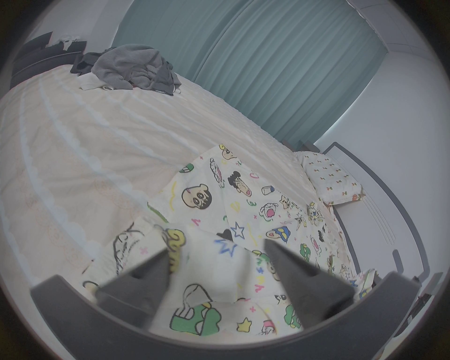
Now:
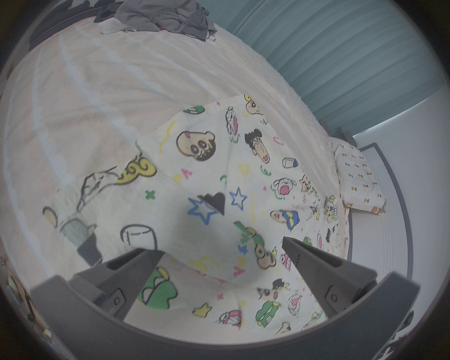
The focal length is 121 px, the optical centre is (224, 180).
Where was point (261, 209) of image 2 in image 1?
[257, 234]
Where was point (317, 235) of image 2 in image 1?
[310, 239]
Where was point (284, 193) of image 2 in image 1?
[270, 215]
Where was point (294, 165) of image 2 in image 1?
[272, 190]
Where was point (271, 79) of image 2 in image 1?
[233, 119]
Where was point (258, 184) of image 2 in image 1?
[249, 214]
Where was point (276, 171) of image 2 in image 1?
[259, 200]
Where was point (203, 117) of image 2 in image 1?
[194, 173]
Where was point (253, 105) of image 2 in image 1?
[227, 152]
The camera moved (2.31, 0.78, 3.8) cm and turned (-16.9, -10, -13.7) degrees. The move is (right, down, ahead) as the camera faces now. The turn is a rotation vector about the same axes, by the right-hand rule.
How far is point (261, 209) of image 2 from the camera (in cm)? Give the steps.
Match in image 1: (257, 234)
Lens distortion: small
With the camera's turn undone = (257, 234) rotated by (16.9, 10, 13.7) degrees = (267, 205)
Parallax in x = 267 - 261 = 6 px, too small to triangulate
Estimated depth: about 16.5 cm
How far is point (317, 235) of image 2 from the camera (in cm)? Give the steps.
Match in image 1: (310, 239)
Lens distortion: too large to triangulate
Estimated depth: about 23.7 cm
